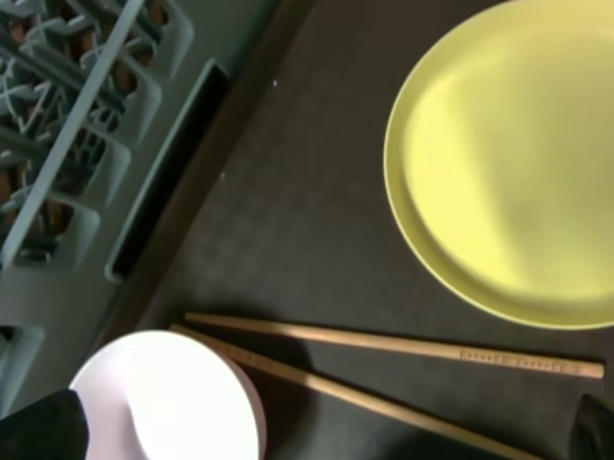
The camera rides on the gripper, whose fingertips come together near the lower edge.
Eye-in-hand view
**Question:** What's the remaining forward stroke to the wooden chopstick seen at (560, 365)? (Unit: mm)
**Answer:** About 150 mm

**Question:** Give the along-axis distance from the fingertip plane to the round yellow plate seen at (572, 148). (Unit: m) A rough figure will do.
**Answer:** About 0.21 m

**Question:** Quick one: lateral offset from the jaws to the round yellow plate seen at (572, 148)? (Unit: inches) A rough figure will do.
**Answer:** Right: 6 in

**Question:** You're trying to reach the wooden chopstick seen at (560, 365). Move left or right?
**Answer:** Right

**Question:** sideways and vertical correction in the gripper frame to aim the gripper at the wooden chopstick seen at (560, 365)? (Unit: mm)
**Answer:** Right: 127 mm; down: 96 mm

